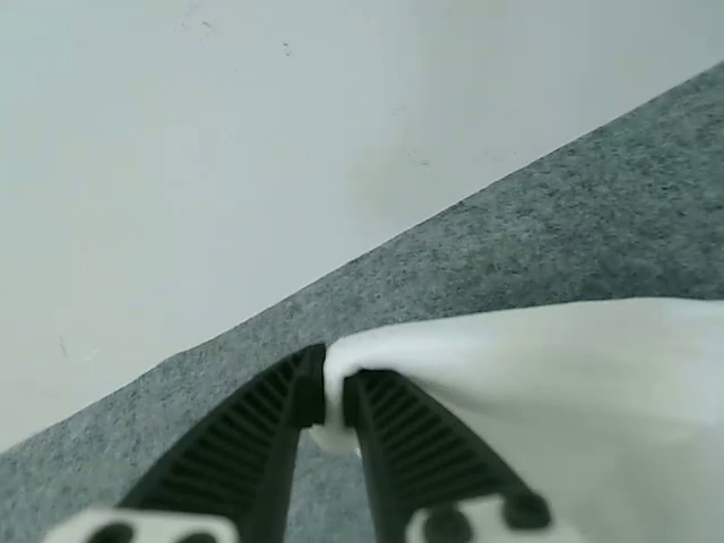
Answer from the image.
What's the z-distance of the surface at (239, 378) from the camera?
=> 29.4 centimeters
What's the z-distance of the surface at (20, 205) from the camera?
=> 22.9 centimeters
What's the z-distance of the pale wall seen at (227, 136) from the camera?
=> 23.1 centimeters
